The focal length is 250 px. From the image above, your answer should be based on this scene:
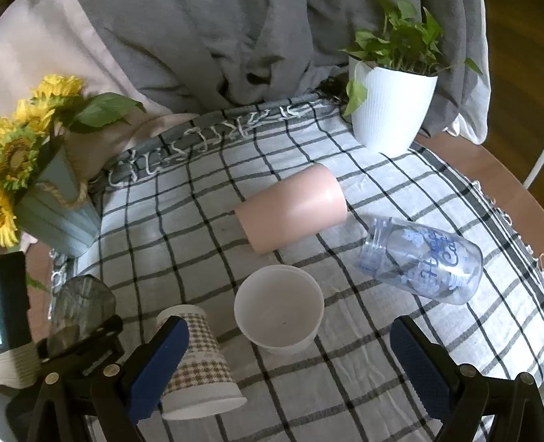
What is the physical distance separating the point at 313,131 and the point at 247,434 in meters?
0.46

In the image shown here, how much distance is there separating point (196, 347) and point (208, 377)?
0.03 metres

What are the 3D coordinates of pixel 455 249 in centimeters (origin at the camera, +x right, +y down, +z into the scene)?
(16.3, 2.1, 17.6)

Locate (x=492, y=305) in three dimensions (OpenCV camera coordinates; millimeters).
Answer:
(261, 93, 191)

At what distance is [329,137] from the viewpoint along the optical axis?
41.2cm

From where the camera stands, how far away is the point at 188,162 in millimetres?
410

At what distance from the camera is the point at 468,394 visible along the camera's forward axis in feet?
0.13

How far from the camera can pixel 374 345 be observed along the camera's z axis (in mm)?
198

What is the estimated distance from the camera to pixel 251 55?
1.145ft

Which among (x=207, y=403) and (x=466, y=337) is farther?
(x=466, y=337)

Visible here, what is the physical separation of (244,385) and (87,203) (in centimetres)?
34.9

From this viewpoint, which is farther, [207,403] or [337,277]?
[337,277]

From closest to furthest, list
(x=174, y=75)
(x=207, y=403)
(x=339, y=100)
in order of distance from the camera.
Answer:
(x=207, y=403) < (x=174, y=75) < (x=339, y=100)

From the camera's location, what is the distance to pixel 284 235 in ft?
0.81

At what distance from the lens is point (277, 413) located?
170 mm

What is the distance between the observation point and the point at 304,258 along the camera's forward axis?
268mm

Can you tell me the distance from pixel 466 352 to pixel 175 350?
0.27 metres

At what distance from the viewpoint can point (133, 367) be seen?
0.209ft

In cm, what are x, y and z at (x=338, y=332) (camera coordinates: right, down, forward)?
(6.3, 10.5, 21.2)

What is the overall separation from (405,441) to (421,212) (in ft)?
0.91

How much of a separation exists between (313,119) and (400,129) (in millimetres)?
174

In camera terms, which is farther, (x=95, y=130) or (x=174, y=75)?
(x=174, y=75)

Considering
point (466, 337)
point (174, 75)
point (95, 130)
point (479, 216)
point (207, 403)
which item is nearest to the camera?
point (207, 403)
